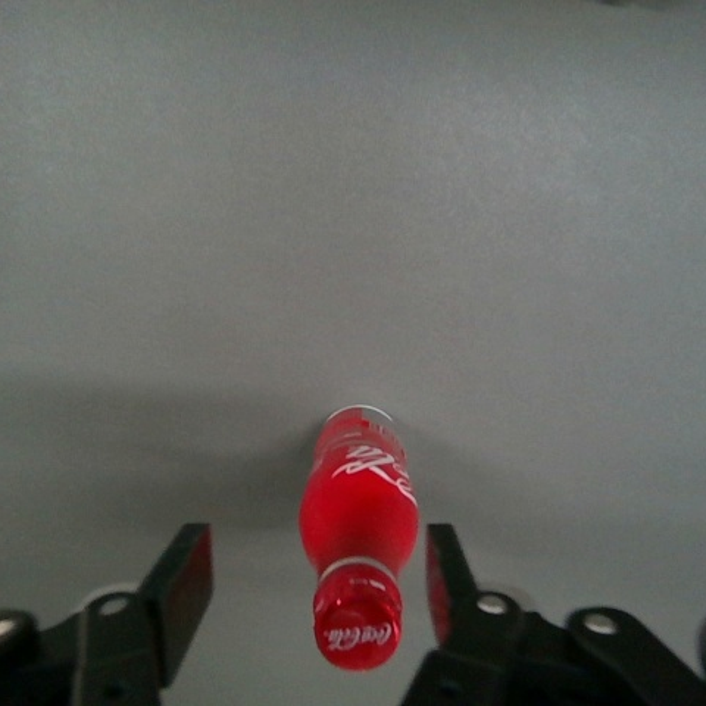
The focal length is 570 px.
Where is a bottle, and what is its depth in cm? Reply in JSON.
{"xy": [358, 506], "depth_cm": 22.9}
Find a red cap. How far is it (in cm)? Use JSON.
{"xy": [358, 599], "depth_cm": 17.9}
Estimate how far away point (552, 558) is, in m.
0.361
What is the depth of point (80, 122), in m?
0.328
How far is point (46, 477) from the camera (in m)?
0.356
